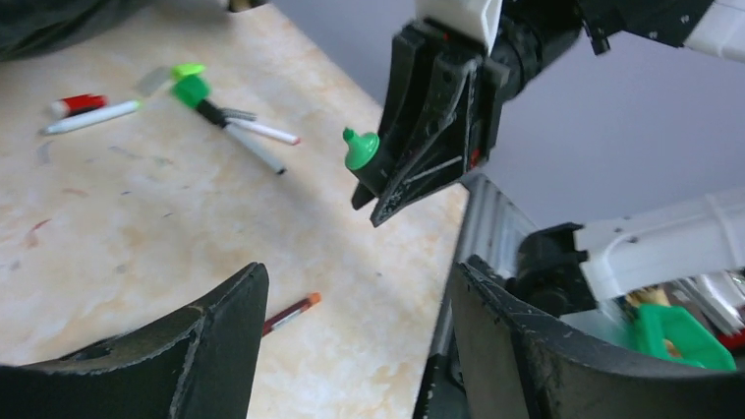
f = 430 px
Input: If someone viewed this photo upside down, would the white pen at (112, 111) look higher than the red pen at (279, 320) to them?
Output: no
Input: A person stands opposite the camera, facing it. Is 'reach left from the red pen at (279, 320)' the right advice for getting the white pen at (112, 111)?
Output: no
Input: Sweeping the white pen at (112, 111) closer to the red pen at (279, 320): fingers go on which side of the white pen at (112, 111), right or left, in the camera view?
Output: left
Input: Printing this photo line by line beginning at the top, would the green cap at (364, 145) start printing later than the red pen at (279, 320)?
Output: no
